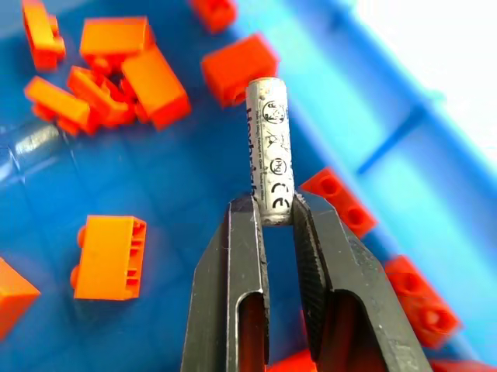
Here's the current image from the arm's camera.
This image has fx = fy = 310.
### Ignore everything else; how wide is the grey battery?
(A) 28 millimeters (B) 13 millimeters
(B) 13 millimeters

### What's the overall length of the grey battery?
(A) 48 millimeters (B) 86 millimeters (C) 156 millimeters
(A) 48 millimeters

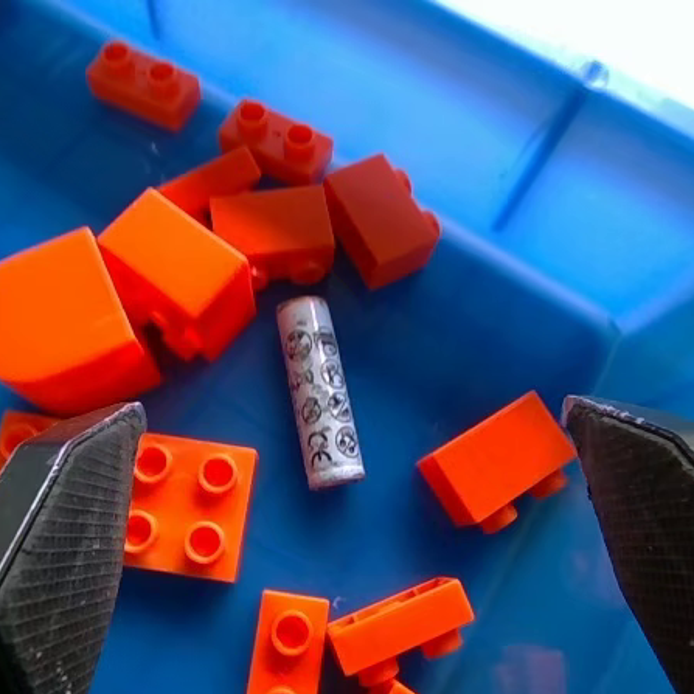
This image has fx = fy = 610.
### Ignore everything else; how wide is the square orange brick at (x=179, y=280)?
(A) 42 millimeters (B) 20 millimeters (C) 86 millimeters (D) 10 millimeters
(A) 42 millimeters

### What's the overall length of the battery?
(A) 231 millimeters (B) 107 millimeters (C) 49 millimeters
(C) 49 millimeters

